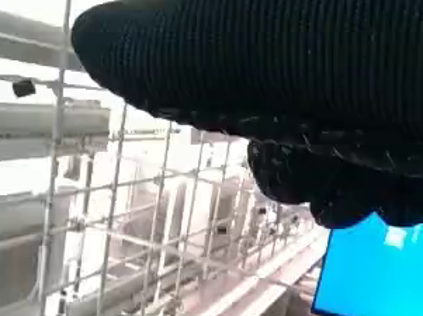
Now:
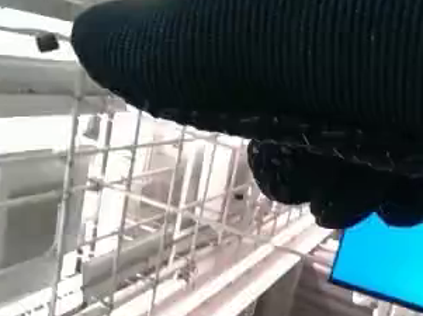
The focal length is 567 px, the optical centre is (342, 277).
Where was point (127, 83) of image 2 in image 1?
on the gripper
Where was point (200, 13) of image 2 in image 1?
on the gripper
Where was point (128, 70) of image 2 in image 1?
on the gripper
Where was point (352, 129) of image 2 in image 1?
on the gripper
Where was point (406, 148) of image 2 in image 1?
on the gripper
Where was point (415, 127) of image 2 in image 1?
on the gripper
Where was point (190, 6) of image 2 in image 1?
on the gripper
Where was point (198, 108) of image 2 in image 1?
on the gripper
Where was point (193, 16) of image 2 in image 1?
on the gripper
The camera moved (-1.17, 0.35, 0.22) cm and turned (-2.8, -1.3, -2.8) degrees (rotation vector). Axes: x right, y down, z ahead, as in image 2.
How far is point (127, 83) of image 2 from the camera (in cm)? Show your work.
Match in image 1: it moves with the camera, so can't triangulate
Depth ≈ 7.7 cm
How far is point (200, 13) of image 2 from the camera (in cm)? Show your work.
Match in image 1: it moves with the camera, so can't triangulate
Depth ≈ 7.0 cm
